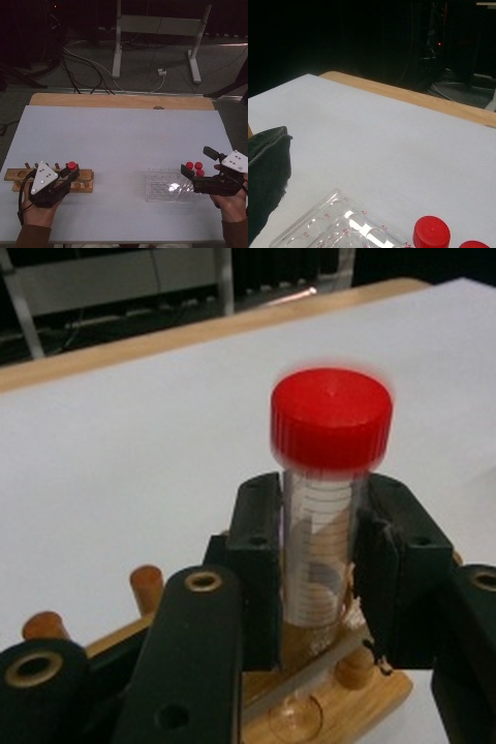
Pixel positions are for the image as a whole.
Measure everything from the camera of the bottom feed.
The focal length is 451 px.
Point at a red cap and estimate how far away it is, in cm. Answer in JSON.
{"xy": [331, 420], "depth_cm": 6.2}
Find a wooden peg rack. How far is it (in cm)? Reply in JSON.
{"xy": [356, 687], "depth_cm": 17.0}
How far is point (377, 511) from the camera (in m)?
0.09
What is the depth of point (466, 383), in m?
0.39
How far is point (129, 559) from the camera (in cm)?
23.8
